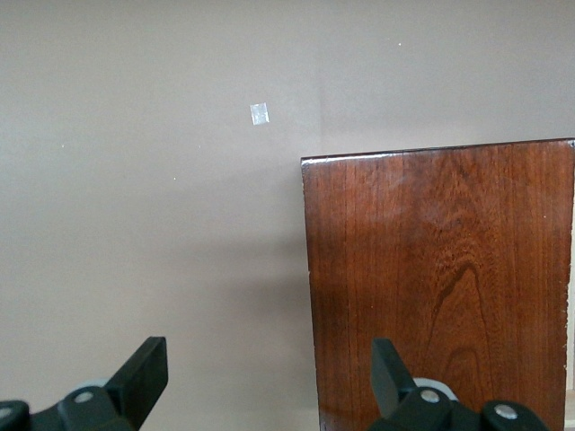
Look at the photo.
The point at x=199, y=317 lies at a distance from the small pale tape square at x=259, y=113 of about 13.6 inches.
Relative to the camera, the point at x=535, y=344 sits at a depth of 13.8 inches.
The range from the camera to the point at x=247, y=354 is 23.1 inches.
